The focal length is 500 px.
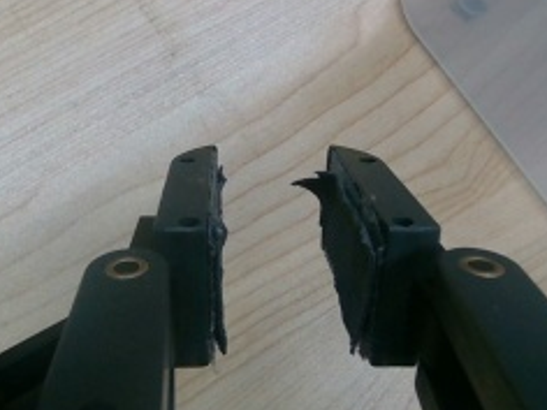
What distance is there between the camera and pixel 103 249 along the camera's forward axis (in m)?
0.16

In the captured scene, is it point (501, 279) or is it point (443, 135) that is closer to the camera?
point (501, 279)

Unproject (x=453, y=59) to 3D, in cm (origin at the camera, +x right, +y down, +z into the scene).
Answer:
(6.7, -5.5, 19.2)

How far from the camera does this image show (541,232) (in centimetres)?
18.3

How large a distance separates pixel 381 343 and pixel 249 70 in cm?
12.2

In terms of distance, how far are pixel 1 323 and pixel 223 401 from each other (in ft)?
0.24

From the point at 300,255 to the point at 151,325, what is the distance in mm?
109

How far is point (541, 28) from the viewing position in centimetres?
19.9

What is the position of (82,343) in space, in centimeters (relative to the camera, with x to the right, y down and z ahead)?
(-2.3, 1.7, 6.0)

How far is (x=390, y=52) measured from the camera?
0.19m

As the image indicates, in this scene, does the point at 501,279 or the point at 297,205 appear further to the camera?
the point at 297,205

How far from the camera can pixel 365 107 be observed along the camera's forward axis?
184 mm

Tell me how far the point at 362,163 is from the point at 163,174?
8.6cm

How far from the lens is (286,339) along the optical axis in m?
0.16

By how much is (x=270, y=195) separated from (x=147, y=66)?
6.4 centimetres

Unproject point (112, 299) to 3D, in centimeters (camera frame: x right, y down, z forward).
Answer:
(-2.2, 1.3, 6.8)

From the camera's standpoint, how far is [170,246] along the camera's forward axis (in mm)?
80

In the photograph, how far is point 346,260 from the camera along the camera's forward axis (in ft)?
0.32

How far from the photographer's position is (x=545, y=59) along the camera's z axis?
19.7 cm

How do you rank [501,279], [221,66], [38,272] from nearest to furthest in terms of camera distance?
[501,279] < [38,272] < [221,66]

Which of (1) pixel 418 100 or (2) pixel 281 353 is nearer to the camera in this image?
(2) pixel 281 353

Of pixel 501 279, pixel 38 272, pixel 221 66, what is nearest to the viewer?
pixel 501 279
